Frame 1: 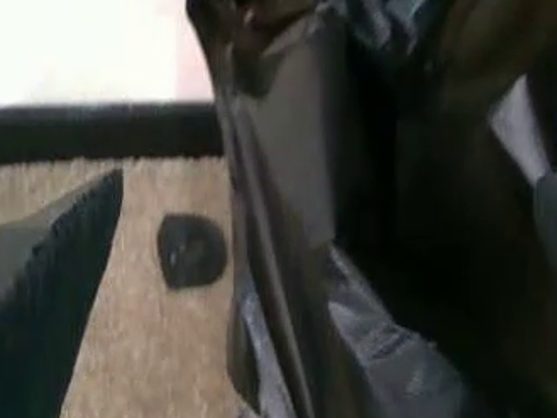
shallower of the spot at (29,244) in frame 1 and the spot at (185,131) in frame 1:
spot at (29,244) in frame 1
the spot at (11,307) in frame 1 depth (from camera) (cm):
8.3
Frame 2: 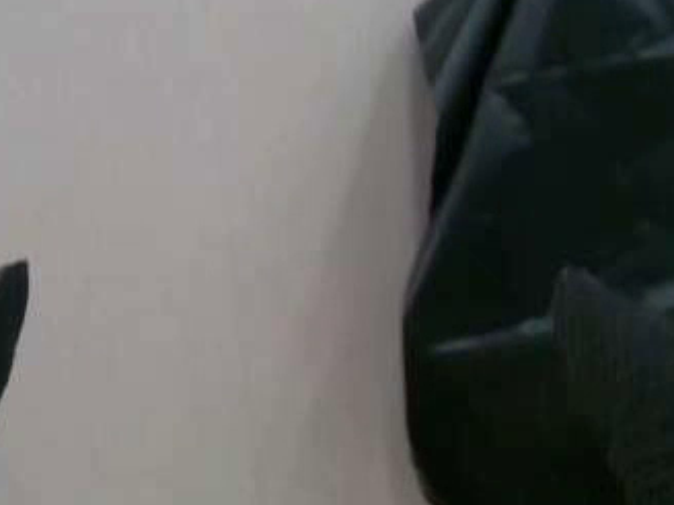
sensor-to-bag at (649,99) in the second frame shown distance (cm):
42.0
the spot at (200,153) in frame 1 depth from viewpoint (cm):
54.2
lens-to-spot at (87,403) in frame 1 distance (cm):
41.9
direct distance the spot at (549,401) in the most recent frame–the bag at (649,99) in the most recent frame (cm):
14.7
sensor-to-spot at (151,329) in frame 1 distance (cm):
46.2
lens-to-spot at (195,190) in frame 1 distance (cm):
54.1
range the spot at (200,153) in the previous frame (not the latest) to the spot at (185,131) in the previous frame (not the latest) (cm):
2.8
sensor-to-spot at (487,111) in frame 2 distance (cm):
41.2
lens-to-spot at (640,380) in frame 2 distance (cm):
10.6
